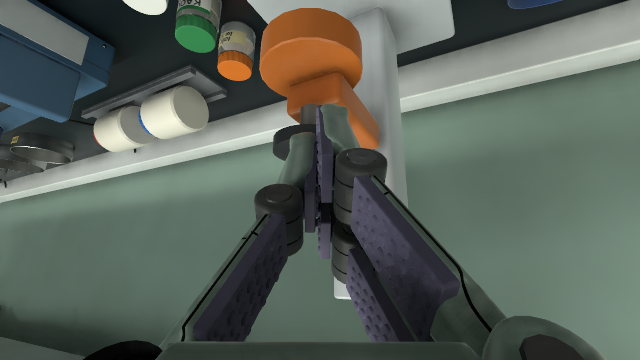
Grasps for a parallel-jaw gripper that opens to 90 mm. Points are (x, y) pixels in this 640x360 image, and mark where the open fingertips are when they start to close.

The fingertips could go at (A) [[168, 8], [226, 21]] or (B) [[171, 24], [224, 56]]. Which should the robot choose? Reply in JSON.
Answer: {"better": "A", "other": "slips"}

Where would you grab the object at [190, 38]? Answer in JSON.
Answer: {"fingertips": [[168, 13], [225, 31]]}

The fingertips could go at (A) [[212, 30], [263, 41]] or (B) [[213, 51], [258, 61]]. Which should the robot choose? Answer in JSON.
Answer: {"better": "B", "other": "misses"}

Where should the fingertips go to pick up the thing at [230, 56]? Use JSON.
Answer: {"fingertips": [[212, 50], [259, 60]]}

